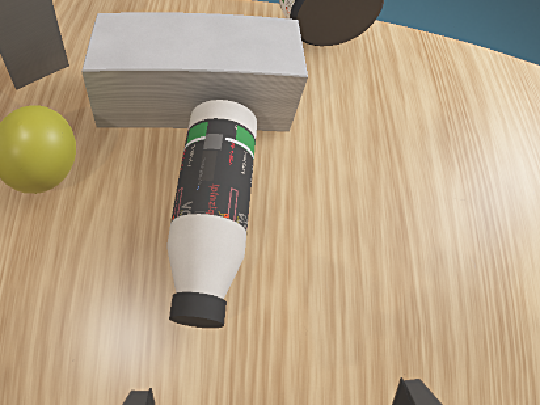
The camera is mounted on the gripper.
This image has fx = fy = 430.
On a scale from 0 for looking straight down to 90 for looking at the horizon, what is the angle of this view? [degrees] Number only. 28
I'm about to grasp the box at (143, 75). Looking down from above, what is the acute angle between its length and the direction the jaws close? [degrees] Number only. 1
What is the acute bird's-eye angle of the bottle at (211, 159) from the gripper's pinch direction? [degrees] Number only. 84
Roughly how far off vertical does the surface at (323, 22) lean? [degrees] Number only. 0
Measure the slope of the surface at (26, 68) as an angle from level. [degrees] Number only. 90
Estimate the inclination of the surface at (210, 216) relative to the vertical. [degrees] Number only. 89
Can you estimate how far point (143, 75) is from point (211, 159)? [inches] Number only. 2.7
